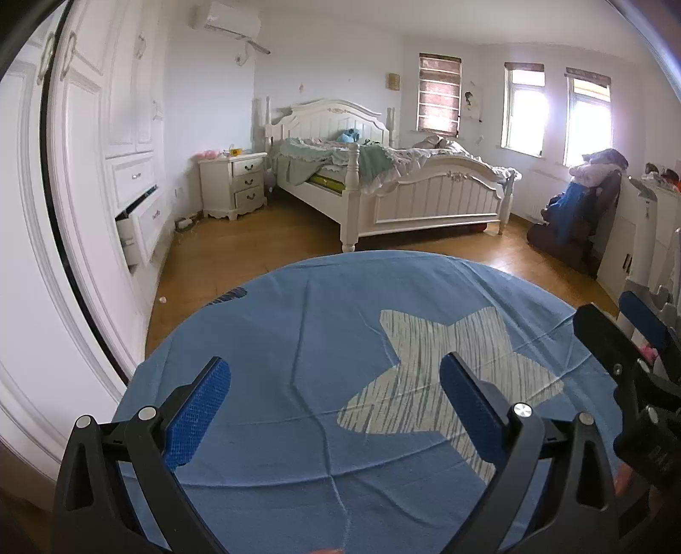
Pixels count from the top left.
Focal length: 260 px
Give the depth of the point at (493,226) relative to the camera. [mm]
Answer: 2396mm
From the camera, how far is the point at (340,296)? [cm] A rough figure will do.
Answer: 30cm
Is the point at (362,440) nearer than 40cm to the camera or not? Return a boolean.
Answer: true
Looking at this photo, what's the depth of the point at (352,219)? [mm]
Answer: 1453mm
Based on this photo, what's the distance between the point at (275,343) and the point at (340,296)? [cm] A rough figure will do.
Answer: 10cm
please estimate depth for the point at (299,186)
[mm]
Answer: 2116mm
